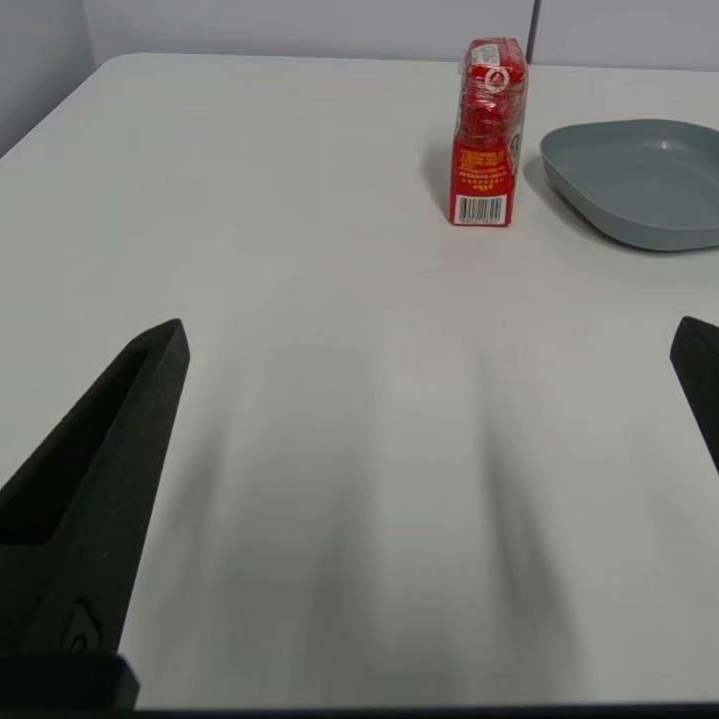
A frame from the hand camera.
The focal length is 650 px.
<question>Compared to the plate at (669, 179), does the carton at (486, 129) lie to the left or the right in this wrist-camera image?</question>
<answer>Left</answer>
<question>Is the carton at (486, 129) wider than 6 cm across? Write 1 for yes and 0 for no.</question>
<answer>0</answer>
